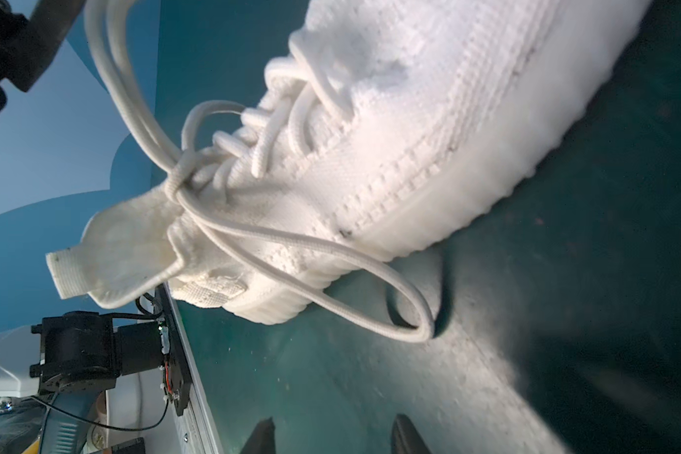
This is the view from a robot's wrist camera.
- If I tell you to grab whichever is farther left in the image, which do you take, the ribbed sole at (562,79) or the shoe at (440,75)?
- The shoe
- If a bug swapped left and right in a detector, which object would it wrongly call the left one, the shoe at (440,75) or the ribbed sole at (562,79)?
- The ribbed sole
